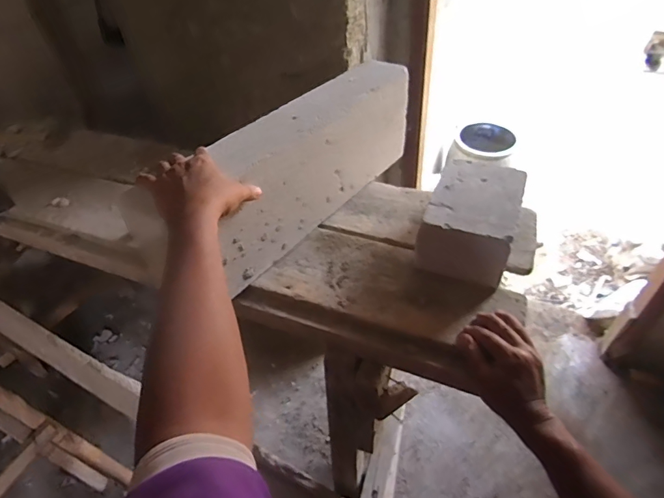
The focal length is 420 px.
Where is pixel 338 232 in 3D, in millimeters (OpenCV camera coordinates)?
(11, -31, 758)

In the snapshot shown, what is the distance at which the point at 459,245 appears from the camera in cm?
61.9

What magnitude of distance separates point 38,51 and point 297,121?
1.281 metres

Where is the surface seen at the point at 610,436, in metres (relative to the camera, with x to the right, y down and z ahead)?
(0.872, 0.586, 1.319)

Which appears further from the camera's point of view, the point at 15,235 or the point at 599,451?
the point at 599,451

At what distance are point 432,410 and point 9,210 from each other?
4.474 feet

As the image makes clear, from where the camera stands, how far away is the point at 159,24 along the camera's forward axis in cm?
104.1

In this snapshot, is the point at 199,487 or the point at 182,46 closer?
the point at 199,487

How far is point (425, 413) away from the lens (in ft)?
4.844

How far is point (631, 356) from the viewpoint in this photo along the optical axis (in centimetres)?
137.6

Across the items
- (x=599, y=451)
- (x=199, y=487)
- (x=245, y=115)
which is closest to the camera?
(x=199, y=487)

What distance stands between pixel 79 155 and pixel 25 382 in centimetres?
116.5

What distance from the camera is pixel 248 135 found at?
0.639m

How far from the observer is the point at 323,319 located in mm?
630

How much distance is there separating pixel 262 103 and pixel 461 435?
1246 millimetres

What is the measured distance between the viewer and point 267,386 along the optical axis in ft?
5.273

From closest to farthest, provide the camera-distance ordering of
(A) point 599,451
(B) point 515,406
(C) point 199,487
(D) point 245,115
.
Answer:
(C) point 199,487, (B) point 515,406, (D) point 245,115, (A) point 599,451

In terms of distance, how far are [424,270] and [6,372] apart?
1.803m

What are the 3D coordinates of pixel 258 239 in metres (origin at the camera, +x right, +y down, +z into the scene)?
(-0.114, -0.014, 0.648)

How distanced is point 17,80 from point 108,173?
824 mm

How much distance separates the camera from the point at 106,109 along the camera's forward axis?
4.767 ft

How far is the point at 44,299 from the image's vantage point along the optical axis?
5.585 ft
